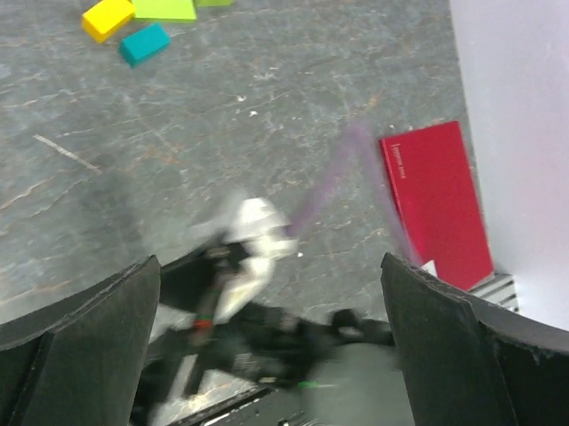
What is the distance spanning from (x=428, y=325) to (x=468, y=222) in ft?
2.367

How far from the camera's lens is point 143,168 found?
17.05 inches

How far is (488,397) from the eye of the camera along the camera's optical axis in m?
0.076

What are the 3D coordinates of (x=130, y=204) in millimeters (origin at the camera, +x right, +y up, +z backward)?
(-171, 9, -423)

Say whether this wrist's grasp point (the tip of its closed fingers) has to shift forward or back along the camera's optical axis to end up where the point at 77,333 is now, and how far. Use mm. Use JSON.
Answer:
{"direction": "back", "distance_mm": 65}

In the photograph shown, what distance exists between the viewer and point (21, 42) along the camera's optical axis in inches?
14.86

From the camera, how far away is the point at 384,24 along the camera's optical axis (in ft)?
2.209

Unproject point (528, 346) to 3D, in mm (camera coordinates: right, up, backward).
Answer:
(41, -23, -65)

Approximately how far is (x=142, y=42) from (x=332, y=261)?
1.238 ft

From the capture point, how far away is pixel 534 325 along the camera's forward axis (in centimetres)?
8.3

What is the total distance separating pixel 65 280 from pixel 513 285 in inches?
33.18

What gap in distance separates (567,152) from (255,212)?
71.4 cm

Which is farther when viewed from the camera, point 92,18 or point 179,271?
point 92,18

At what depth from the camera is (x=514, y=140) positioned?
770 millimetres

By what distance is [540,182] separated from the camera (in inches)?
29.42

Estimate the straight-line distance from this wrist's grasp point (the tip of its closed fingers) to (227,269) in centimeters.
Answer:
8.3

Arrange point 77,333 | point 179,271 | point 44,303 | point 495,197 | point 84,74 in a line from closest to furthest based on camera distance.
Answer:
point 77,333 → point 179,271 → point 44,303 → point 84,74 → point 495,197

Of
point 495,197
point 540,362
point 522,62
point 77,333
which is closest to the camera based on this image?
point 540,362

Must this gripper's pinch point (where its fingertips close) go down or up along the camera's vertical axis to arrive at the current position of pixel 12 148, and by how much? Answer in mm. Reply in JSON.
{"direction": "up", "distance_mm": 82}

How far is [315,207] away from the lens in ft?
1.839

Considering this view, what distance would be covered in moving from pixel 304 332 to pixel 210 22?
41.0 centimetres

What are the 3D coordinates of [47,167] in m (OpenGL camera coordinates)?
(-0.240, 0.046, -0.382)

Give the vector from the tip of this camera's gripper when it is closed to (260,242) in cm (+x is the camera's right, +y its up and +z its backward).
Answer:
(-0.9, 0.2, -7.6)

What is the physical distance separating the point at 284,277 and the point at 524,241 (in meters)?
0.560

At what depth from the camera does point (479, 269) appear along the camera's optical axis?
0.759 m

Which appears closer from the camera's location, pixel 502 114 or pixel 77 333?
pixel 77 333
